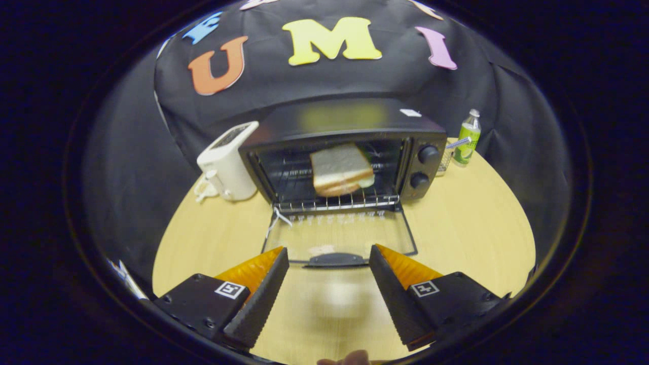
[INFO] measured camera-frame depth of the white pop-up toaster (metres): 0.30
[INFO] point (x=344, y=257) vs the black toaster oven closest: black toaster oven
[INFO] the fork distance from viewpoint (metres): Fork not visible.
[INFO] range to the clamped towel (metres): No clamped towel in this image.
